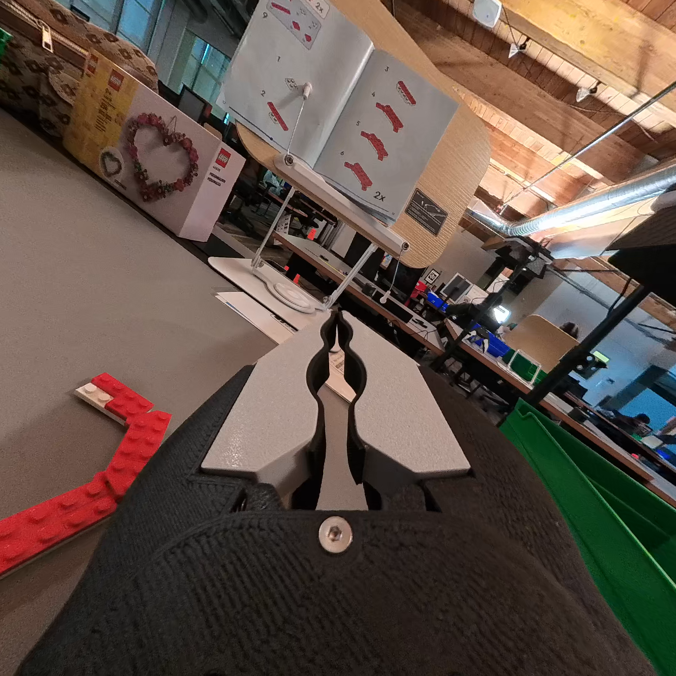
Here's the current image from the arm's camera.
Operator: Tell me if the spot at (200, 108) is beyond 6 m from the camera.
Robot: No
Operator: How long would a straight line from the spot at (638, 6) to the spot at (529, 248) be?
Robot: 2.65 m
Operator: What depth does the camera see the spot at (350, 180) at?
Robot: 0.36 m
